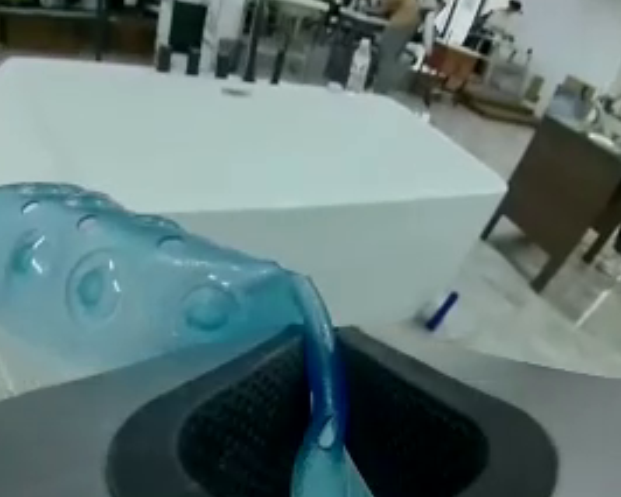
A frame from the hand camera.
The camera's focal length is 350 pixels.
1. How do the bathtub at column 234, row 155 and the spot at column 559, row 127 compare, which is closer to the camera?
The bathtub at column 234, row 155, I think.
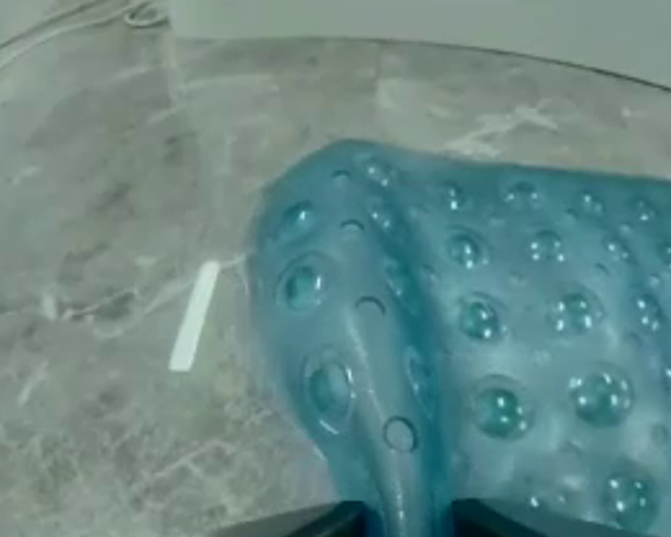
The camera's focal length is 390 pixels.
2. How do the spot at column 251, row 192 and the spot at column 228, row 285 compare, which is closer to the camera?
The spot at column 228, row 285, I think.
